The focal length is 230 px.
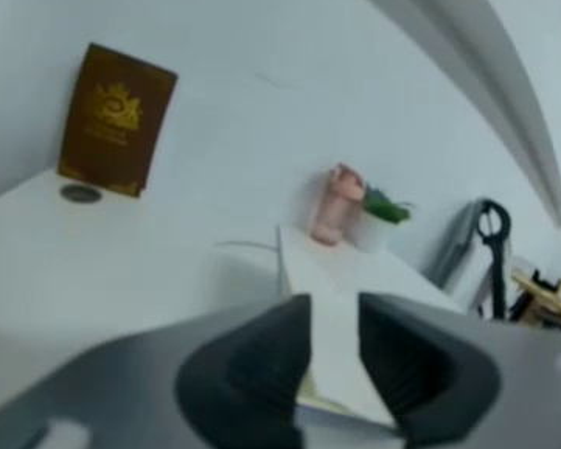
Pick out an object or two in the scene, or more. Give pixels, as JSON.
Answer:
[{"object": "notebook", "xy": [327, 275]}]

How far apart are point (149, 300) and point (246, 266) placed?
0.15m

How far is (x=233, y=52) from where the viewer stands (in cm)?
35.8

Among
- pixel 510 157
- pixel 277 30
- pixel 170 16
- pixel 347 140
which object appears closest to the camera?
pixel 170 16

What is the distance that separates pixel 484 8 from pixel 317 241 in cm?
72.3

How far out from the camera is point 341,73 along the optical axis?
1.379 ft

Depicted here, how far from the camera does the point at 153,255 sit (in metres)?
0.31

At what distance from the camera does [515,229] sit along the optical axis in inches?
43.77

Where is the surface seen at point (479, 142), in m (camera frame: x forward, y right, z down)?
(0.638, 0.737, -0.286)

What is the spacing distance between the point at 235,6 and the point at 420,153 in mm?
597

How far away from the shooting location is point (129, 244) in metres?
0.30

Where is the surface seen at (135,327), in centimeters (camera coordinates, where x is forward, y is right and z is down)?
(21.7, -14.1, 10.2)

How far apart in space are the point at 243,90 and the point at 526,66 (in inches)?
33.17

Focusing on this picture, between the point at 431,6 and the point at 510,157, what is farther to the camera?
the point at 510,157

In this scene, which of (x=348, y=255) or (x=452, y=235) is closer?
(x=348, y=255)

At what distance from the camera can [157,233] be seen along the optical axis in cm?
34.9

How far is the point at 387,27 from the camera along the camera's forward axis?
1.255 feet

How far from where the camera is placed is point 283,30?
1.162 ft
